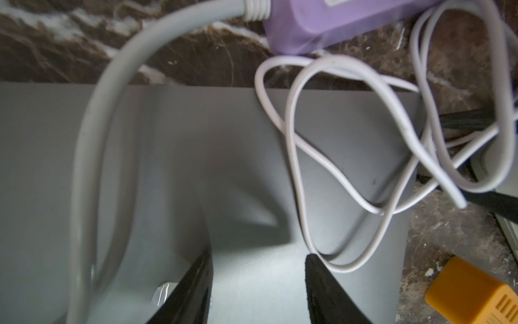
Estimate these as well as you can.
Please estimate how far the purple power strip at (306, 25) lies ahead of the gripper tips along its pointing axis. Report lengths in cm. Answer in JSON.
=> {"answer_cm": 2.4}
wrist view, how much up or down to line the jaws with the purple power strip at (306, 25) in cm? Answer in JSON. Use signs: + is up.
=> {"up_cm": 10.1}
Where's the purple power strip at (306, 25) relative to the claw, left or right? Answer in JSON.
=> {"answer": "right"}
